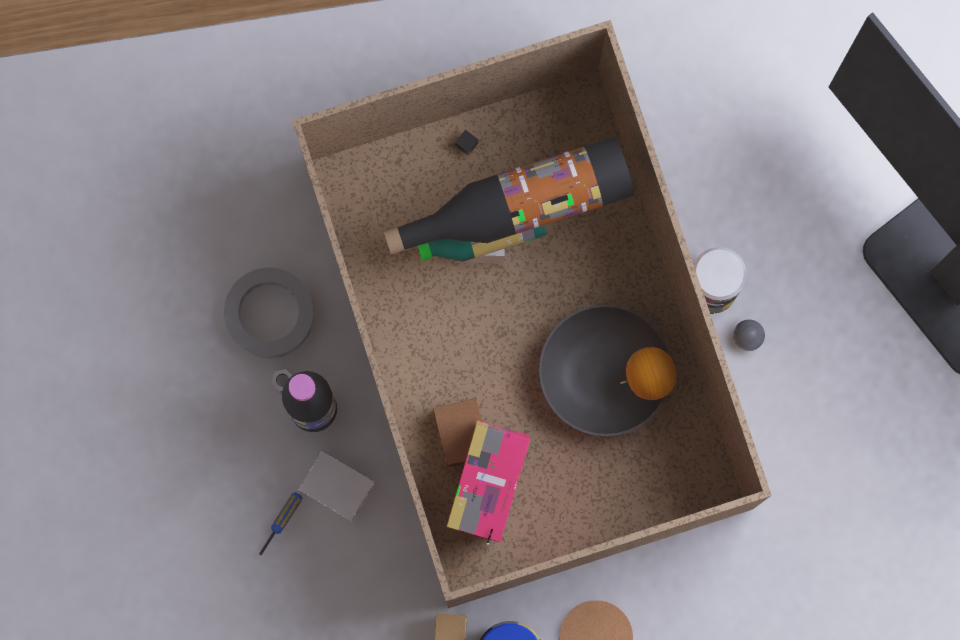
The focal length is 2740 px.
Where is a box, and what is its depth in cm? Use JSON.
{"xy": [457, 429], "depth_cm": 339.9}
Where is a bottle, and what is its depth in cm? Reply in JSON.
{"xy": [524, 198], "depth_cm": 327.3}
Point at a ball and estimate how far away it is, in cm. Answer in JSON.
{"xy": [748, 335], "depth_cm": 341.2}
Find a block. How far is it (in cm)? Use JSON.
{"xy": [466, 142], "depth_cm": 346.2}
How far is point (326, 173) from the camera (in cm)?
347.8
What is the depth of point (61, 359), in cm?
344.7
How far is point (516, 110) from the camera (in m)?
3.490
